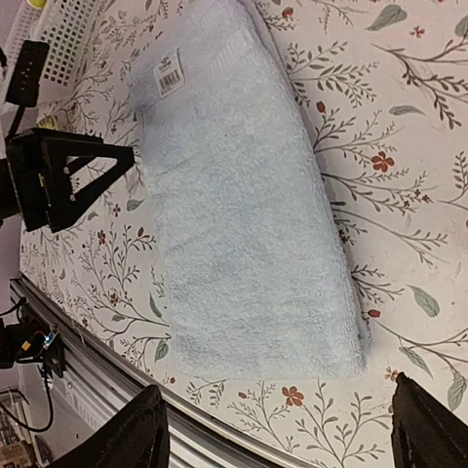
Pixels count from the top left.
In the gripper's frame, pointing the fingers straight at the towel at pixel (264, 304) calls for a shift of 0.9 cm to the left and 6.2 cm down.
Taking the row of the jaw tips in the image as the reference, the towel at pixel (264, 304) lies above it.
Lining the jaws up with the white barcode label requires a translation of 10.8 cm to the left and 10.3 cm up.
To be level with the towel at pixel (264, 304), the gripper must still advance 13.0 cm.
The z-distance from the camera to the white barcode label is 29.8 cm.
